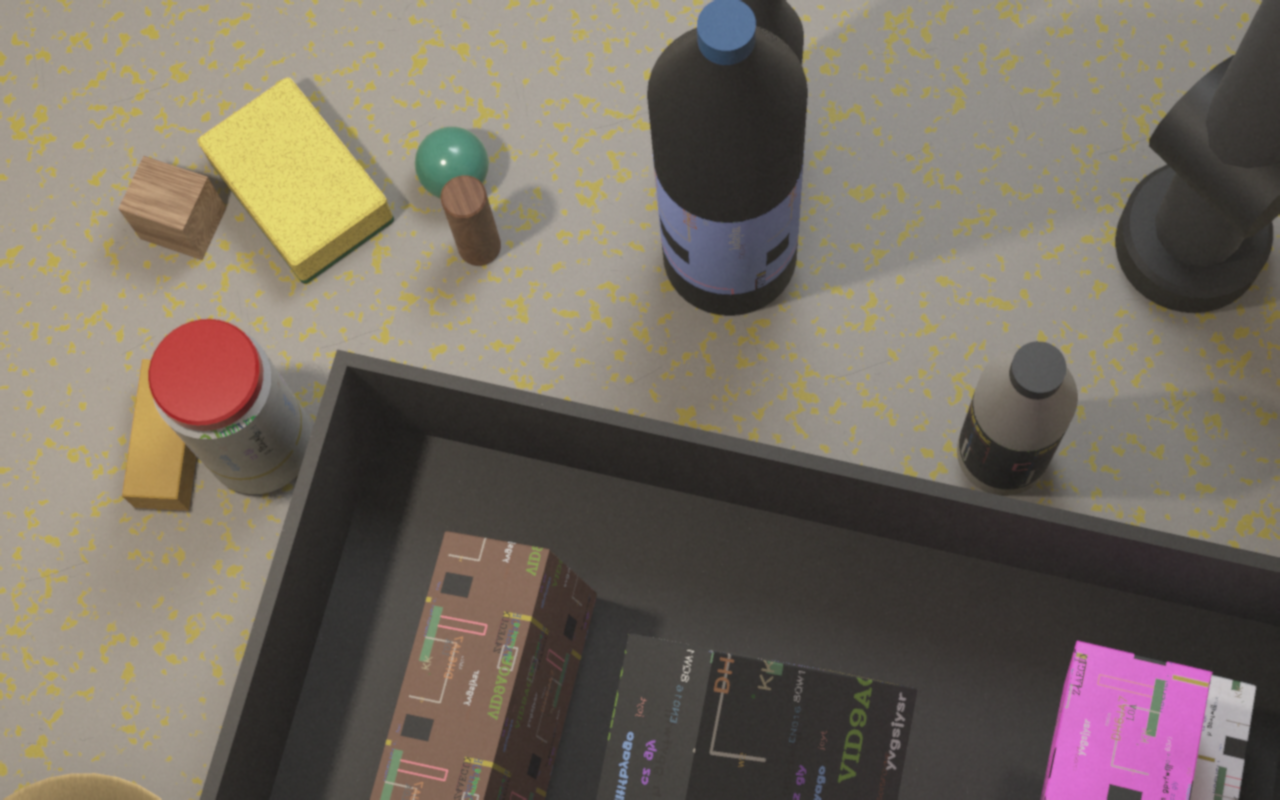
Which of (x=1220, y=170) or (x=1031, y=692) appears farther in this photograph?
(x=1031, y=692)

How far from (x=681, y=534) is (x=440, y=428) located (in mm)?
165

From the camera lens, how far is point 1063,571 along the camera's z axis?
1245 millimetres

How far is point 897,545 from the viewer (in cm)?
127.1

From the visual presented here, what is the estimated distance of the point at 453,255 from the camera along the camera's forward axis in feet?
4.42

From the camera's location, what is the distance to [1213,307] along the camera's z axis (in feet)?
4.27

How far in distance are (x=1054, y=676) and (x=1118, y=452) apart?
15.0 cm

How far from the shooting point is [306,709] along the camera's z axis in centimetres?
125.7

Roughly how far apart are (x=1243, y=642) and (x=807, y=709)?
353 millimetres

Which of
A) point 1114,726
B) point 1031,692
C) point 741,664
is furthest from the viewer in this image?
point 1031,692

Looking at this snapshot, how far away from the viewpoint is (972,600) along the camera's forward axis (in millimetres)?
1258

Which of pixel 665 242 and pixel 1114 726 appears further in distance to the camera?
pixel 665 242

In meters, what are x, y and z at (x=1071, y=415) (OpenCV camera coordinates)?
(0.247, 0.009, 1.171)

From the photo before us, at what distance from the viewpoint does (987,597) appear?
4.127ft

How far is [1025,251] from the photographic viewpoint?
4.362 ft

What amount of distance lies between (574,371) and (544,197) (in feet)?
0.41

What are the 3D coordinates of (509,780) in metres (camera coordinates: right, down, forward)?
(-0.074, 0.216, 1.161)
